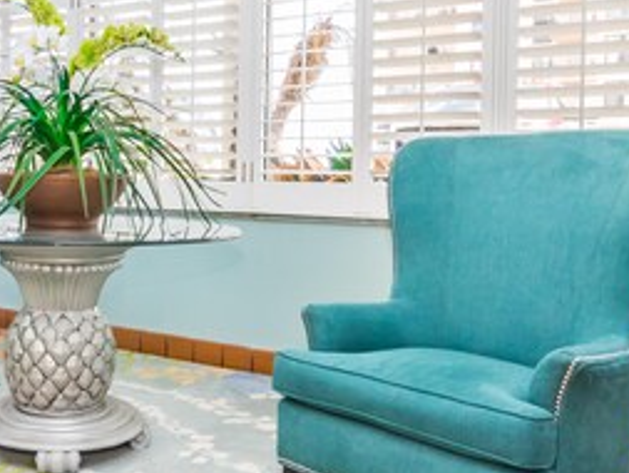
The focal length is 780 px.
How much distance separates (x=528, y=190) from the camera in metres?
2.12

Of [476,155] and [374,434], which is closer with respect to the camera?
[374,434]

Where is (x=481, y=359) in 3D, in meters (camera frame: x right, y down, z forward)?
(0.37, 0.28, 2.00)

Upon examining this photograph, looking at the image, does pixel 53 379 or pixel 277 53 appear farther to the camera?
pixel 277 53

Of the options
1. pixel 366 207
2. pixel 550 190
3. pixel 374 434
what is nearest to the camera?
pixel 374 434

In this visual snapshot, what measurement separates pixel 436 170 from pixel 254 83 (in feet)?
4.60

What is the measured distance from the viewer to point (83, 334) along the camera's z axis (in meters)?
2.27

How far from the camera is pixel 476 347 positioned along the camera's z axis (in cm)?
212

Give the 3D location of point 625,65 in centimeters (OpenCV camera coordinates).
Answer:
(98, -57, 283)

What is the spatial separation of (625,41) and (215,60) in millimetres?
1588

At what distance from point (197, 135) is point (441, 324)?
1753 mm

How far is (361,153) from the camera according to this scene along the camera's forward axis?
10.6 ft

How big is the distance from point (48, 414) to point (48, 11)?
1217 mm

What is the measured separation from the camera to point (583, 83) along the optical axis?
2.90m

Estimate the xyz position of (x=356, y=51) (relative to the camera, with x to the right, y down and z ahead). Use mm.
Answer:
(155, -746, 3205)

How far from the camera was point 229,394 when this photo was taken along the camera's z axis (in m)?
3.15

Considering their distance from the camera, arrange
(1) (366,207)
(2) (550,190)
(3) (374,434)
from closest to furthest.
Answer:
(3) (374,434)
(2) (550,190)
(1) (366,207)

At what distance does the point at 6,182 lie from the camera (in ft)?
7.30

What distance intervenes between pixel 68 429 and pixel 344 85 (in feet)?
5.76

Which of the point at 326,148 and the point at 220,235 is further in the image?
the point at 326,148

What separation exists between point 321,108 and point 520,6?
814mm

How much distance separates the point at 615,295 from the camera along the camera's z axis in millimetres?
1892

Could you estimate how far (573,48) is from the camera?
114 inches
